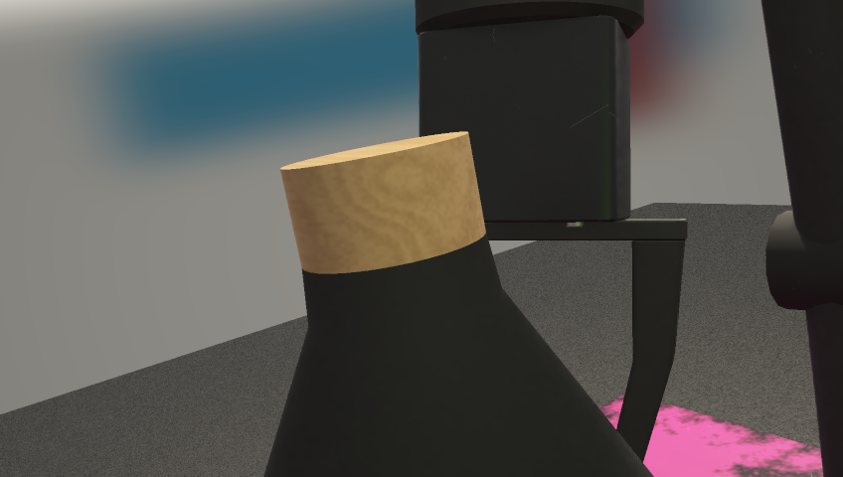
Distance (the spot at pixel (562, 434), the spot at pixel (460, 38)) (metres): 0.15
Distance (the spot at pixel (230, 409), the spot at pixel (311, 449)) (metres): 3.43
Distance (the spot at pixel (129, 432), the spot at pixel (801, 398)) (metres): 2.54
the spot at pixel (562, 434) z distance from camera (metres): 0.12
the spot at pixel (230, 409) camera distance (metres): 3.38
